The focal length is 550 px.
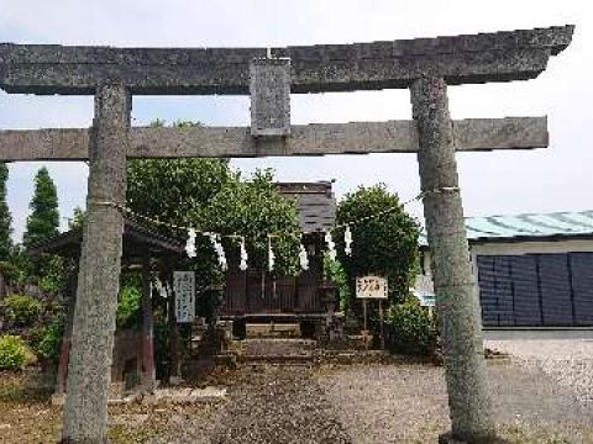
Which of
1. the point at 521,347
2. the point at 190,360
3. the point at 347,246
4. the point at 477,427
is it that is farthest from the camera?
the point at 521,347

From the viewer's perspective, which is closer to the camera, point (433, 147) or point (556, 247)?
point (433, 147)

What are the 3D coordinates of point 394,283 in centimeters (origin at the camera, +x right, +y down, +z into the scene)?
(358, 224, 2031)

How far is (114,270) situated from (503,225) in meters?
22.1

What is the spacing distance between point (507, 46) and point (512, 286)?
697 inches

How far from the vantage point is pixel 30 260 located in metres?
34.0

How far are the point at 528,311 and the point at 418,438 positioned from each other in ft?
52.0

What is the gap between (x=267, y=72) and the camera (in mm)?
6171

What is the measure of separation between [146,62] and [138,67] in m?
0.10

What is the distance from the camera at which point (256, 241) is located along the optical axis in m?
18.7

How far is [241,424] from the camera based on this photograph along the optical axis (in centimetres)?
906

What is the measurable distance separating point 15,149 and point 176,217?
713 inches

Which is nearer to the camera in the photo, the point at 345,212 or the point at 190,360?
the point at 190,360

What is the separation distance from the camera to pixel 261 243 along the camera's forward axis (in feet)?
61.2

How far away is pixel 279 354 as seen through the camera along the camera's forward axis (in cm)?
1692

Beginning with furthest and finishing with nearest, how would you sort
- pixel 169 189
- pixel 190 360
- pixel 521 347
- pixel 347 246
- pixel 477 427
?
pixel 169 189
pixel 521 347
pixel 190 360
pixel 347 246
pixel 477 427

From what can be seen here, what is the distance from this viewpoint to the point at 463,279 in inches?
231

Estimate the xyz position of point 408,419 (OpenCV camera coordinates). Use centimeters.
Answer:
(186, 331, 928)

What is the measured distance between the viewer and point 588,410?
9963 millimetres

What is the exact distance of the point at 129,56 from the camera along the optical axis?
19.9 ft

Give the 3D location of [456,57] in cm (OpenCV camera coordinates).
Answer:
(178, -184, 624)

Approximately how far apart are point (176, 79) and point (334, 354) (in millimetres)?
12454
